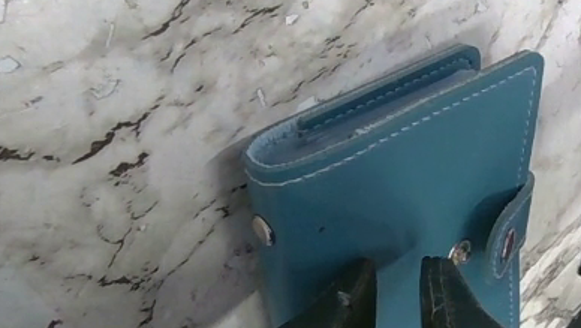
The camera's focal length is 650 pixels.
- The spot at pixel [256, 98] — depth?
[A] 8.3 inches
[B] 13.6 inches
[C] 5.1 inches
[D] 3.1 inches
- C
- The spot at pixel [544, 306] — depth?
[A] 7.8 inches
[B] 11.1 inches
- B
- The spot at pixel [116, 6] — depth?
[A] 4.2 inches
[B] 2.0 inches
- A
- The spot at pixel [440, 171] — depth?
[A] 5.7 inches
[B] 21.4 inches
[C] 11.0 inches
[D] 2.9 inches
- A
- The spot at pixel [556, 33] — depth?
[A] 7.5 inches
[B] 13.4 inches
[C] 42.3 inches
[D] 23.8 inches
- A
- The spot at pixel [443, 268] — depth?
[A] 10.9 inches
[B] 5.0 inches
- B
